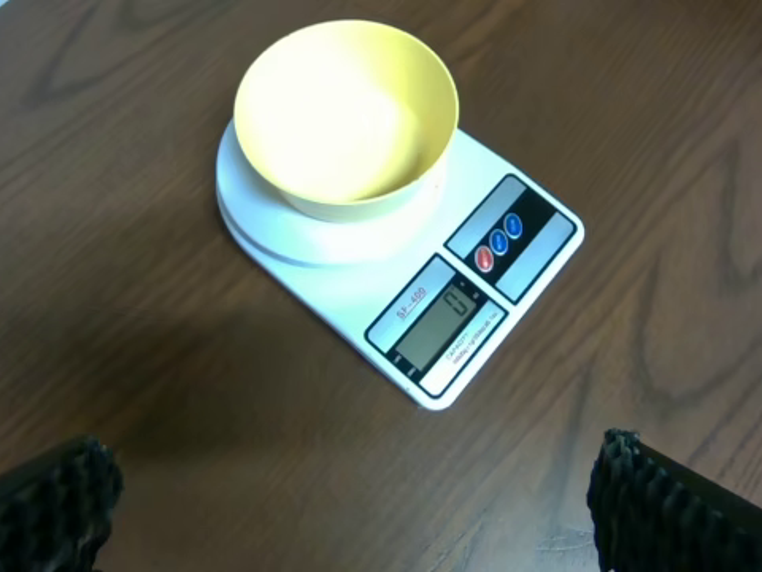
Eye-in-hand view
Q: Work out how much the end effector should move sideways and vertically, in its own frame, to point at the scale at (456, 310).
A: The gripper should go 2.2 inches right and 2.8 inches down.
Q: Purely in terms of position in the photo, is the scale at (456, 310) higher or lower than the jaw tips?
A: The scale at (456, 310) is higher in the photo.
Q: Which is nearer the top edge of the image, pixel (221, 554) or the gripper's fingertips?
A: The gripper's fingertips are closer to the top edge than pixel (221, 554).
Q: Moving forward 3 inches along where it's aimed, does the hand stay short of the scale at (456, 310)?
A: yep
